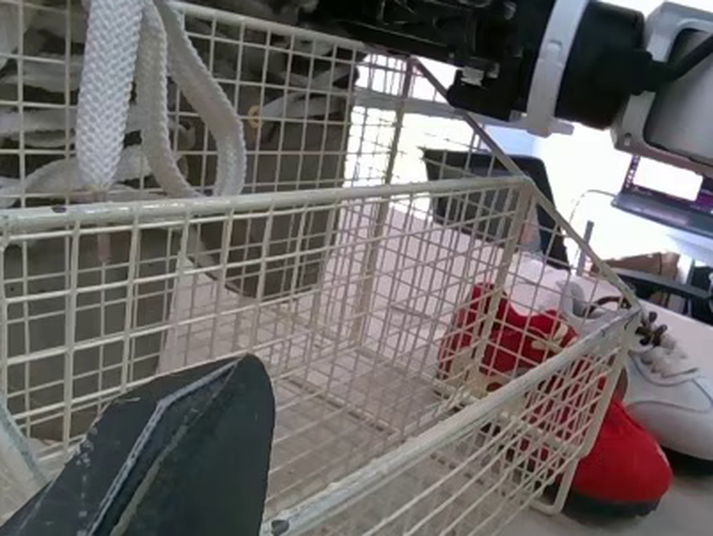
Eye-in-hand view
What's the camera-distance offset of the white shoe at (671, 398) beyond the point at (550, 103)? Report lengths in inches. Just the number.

4.8

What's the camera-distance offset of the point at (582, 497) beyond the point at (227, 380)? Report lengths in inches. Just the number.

9.5

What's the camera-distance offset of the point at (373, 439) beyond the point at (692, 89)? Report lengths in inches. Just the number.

4.3

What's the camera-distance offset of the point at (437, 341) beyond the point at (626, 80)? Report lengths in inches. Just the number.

6.0

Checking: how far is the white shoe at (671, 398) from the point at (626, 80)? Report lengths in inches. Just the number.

8.5

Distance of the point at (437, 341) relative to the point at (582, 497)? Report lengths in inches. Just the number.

5.0

